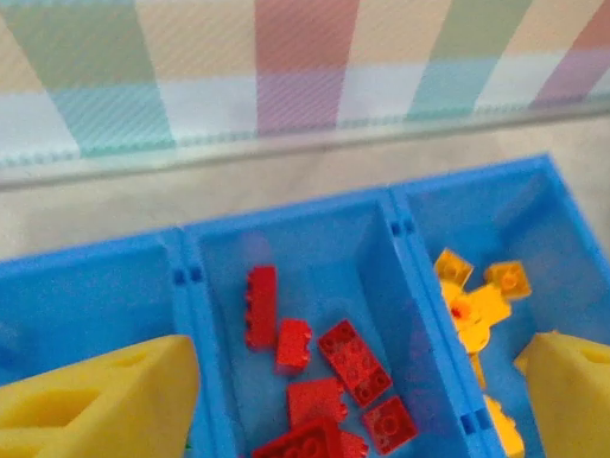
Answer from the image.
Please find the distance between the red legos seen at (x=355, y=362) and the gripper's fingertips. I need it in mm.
Approx. 306 mm.

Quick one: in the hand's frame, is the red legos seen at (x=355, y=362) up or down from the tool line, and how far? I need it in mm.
Down 224 mm.

